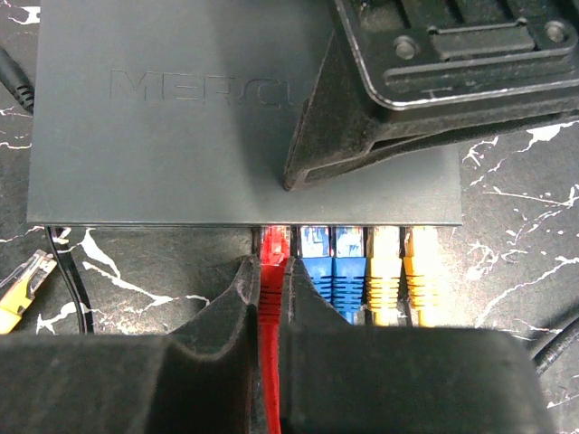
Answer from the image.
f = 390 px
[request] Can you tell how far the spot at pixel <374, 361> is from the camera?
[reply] 3.2cm
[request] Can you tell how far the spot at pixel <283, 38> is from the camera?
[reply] 15.3cm
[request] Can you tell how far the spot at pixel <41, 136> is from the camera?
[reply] 13.4cm
